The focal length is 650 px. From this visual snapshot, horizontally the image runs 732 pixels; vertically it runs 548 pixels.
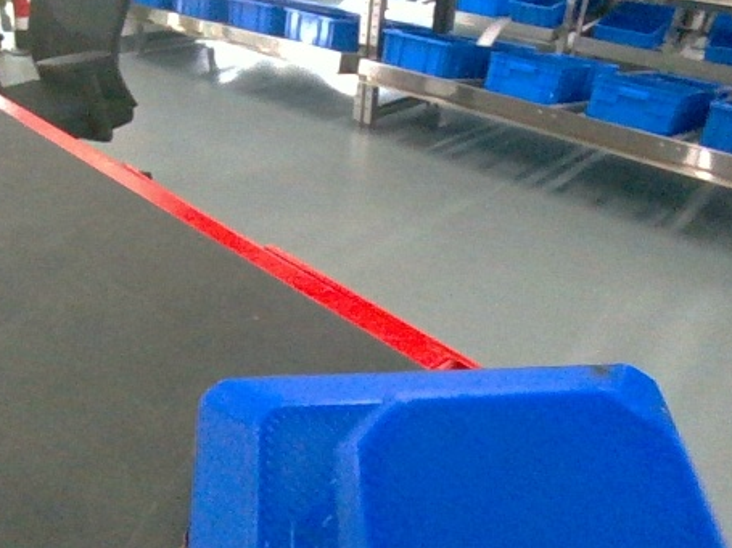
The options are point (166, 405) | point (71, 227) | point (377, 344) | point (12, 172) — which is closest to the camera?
point (166, 405)

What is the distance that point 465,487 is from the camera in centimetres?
6.1

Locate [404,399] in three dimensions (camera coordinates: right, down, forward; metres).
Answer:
(0.004, 0.012, 0.062)

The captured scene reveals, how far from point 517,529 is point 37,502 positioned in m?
0.368

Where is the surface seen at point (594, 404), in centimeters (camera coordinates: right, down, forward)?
(2.3, 1.3, 6.6)

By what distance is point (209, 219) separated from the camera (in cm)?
67.4

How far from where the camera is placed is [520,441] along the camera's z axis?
64mm

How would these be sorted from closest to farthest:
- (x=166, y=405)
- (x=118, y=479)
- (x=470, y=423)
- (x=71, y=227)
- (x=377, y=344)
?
(x=470, y=423) → (x=118, y=479) → (x=166, y=405) → (x=377, y=344) → (x=71, y=227)

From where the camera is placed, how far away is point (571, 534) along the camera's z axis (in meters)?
0.062

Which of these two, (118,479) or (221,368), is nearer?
(118,479)

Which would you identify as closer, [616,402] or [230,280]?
[616,402]

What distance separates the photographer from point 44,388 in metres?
0.435

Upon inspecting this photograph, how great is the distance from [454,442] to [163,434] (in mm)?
381

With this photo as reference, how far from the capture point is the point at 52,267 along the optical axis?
0.574m

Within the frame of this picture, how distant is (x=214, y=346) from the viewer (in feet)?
1.610

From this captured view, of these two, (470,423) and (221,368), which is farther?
(221,368)

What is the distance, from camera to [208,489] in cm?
6.5

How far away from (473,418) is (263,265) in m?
0.546

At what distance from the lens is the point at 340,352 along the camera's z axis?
495 mm

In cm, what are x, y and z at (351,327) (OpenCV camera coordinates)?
(-1.2, 4.3, 52.3)

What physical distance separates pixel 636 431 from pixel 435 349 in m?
0.447

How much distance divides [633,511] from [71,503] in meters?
0.365
